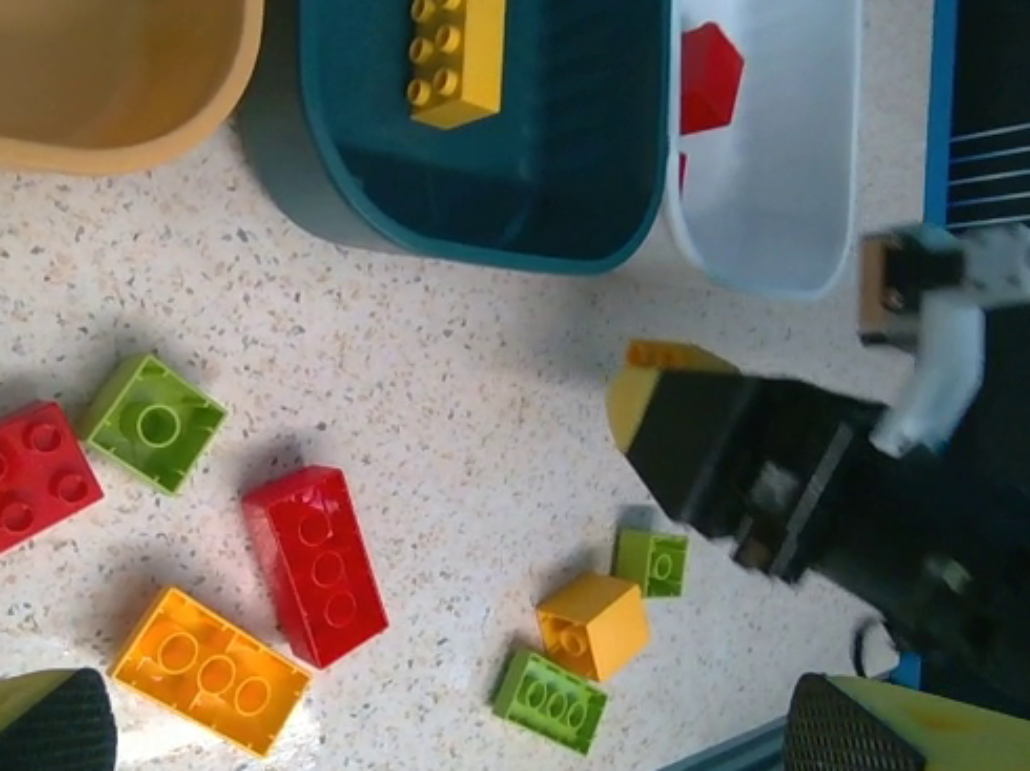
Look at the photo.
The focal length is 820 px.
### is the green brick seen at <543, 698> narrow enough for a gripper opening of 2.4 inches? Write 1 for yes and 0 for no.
1

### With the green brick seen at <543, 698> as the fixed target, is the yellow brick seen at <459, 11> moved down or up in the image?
down

